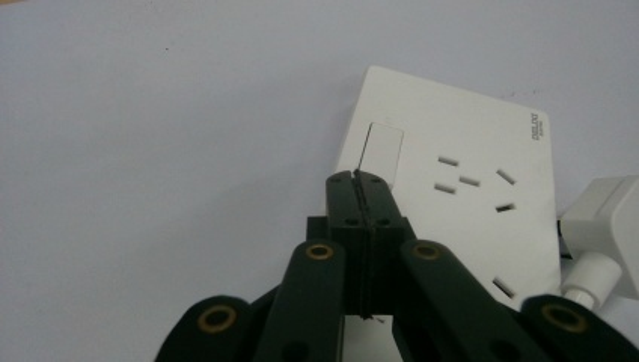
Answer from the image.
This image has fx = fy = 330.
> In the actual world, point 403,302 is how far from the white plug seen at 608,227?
About 9 cm.
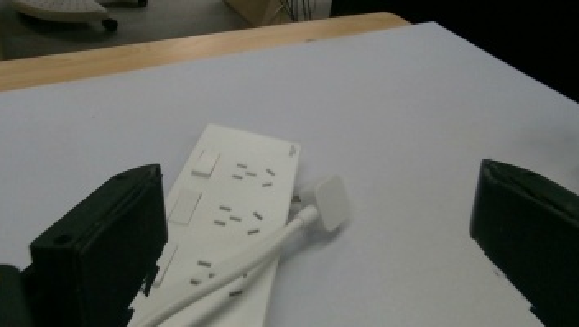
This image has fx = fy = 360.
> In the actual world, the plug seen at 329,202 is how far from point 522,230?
About 19 cm.
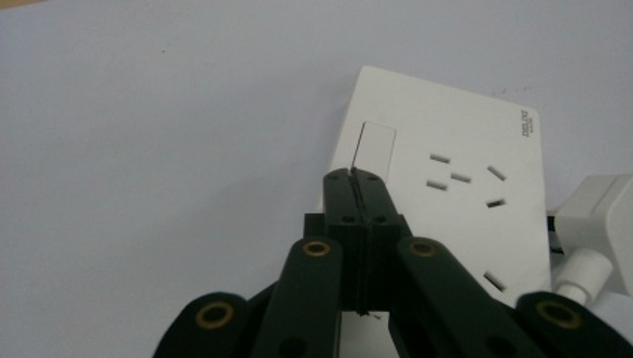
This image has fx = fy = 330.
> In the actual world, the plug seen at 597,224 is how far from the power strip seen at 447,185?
About 5 cm.
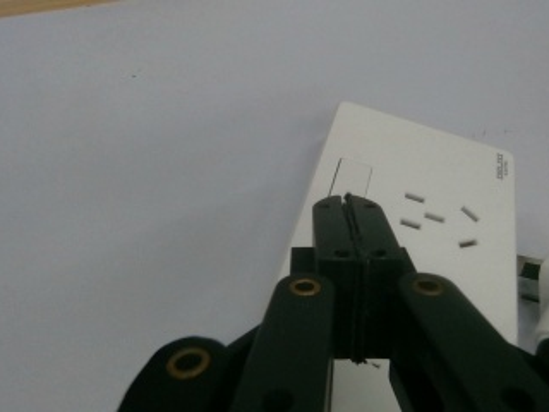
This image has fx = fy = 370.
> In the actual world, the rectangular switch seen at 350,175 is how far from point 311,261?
About 7 cm.
